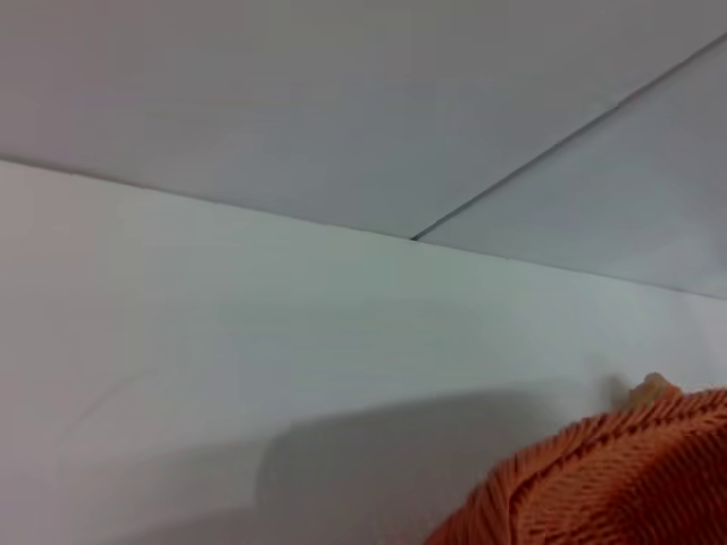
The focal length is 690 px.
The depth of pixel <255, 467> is 26.8cm.
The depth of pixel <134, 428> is 24.3cm.
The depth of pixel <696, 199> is 46.4cm.
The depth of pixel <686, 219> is 49.6cm.
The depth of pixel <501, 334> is 43.1cm.
